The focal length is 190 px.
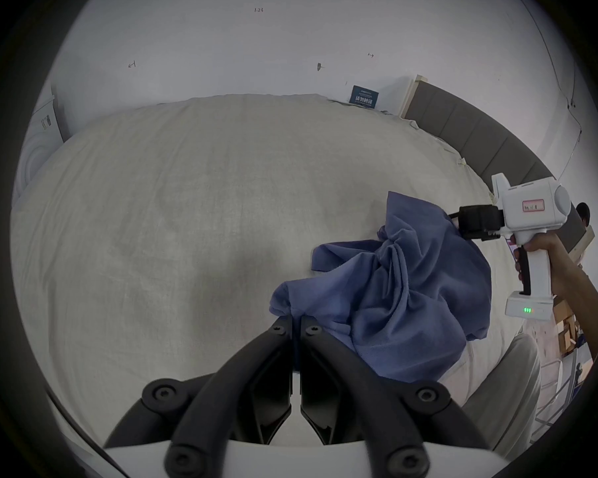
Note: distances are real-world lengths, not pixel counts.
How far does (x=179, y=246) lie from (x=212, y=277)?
0.059 meters

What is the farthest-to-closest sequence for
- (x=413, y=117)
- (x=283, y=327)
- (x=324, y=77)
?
(x=413, y=117) → (x=324, y=77) → (x=283, y=327)

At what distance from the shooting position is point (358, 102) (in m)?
0.871

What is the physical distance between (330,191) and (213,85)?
0.900 meters

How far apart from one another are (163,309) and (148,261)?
63 mm

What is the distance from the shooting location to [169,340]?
0.133 metres

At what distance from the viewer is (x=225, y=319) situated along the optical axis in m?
0.160

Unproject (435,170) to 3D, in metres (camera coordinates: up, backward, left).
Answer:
(0.210, -0.452, -0.422)

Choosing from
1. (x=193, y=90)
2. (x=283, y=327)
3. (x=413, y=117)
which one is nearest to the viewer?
(x=283, y=327)

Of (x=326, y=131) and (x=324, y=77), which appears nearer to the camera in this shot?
(x=326, y=131)

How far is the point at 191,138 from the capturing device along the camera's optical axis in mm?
336

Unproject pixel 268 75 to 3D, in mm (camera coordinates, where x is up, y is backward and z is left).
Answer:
(806, -686, 147)

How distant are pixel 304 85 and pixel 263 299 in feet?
3.415

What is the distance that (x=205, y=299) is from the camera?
0.166m

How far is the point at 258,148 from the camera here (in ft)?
1.106

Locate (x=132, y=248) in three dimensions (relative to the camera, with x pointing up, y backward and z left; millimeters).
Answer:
(-13, -173, 208)

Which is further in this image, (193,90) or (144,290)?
(193,90)

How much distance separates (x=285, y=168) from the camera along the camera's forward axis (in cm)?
30.9

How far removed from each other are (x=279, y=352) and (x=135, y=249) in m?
0.220

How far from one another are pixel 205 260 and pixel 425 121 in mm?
1157

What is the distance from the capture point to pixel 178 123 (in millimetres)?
389

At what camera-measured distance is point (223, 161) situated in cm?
29.5

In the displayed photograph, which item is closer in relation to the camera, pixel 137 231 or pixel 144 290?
pixel 144 290
